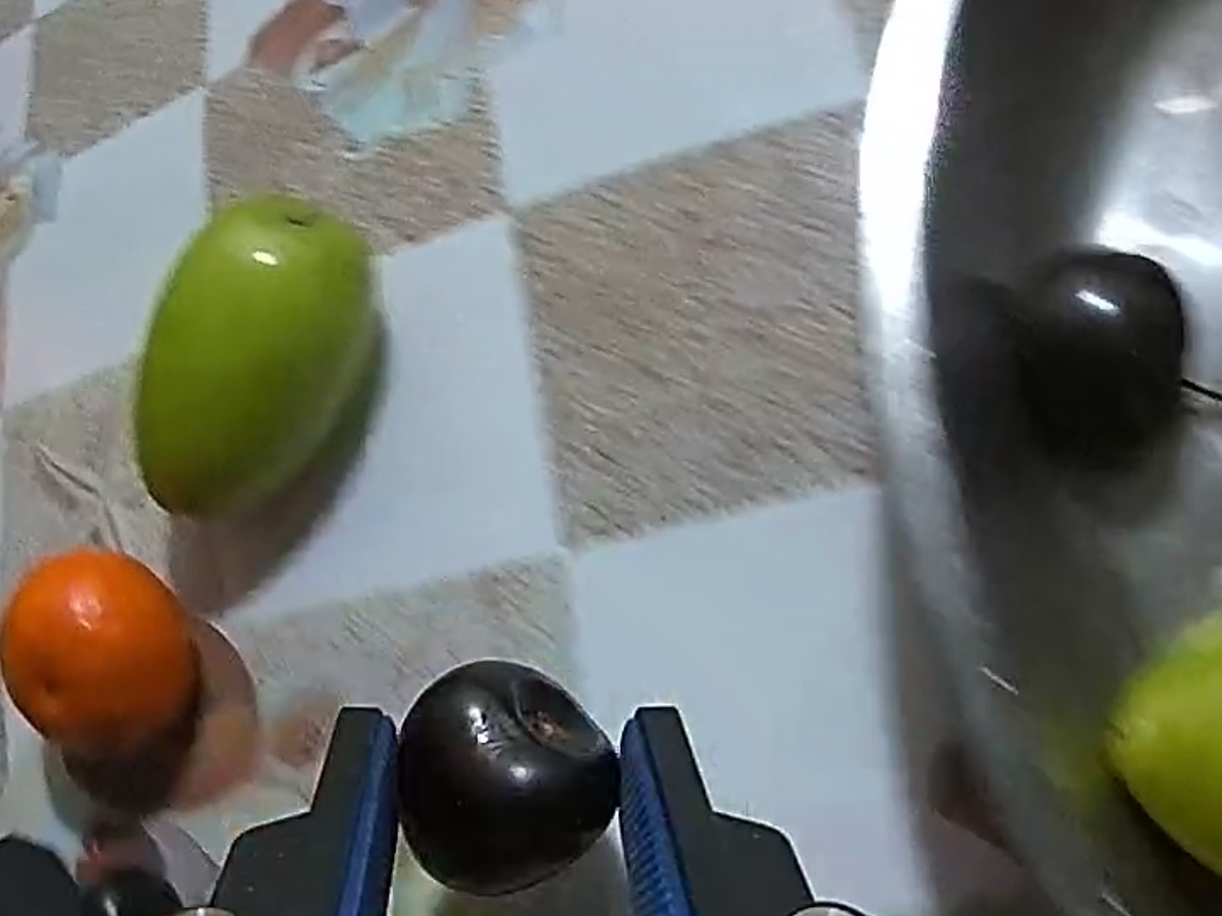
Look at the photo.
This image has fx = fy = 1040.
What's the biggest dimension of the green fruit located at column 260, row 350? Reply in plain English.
The length of the green fruit located at column 260, row 350 is about 5.4 cm.

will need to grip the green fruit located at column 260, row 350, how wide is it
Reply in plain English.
From the image, the width of the green fruit located at column 260, row 350 is estimated at 3.7 cm.

